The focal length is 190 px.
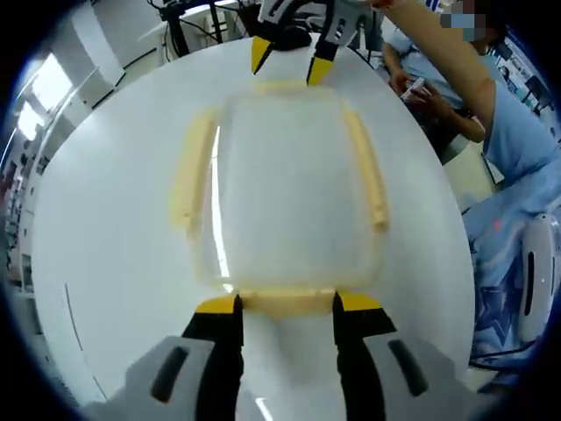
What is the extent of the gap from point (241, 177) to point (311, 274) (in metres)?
0.103

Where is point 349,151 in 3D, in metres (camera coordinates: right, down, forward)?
(0.063, -0.058, 0.170)

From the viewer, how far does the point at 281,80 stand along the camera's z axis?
219 mm

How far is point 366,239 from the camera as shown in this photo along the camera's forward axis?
14.3cm

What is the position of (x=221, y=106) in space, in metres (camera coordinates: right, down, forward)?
(-0.085, -0.135, 0.206)

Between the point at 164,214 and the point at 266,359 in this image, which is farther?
the point at 164,214

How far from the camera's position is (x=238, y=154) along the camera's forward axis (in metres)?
0.173

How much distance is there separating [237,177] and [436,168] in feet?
0.761

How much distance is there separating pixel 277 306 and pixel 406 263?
118mm

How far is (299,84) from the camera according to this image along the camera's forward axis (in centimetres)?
21.1

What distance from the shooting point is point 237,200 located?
0.517 feet

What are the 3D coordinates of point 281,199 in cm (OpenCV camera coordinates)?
(-0.3, -0.8, 15.6)

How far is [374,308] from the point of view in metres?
0.080

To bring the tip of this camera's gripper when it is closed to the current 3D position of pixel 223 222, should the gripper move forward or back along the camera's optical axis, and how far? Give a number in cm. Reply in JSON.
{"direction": "forward", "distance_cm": 2.7}

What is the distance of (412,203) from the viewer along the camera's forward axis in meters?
0.154

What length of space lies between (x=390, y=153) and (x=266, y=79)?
20.0 centimetres

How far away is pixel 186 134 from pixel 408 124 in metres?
0.291

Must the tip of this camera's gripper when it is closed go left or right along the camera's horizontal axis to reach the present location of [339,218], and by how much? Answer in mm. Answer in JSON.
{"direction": "right", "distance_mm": 47}

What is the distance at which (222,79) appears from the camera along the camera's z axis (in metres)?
0.234

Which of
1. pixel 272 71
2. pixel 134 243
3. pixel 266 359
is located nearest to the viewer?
pixel 266 359

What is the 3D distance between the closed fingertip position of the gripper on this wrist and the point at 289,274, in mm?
12

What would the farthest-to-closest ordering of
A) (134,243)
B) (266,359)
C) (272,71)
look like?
(272,71)
(134,243)
(266,359)

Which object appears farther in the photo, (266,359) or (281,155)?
(281,155)

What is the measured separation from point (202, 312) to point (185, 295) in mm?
78

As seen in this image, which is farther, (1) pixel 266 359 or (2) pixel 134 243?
(2) pixel 134 243

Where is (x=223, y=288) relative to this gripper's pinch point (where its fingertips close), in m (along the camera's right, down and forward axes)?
(-0.048, 0.013, 0.009)

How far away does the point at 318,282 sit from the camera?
0.132 metres
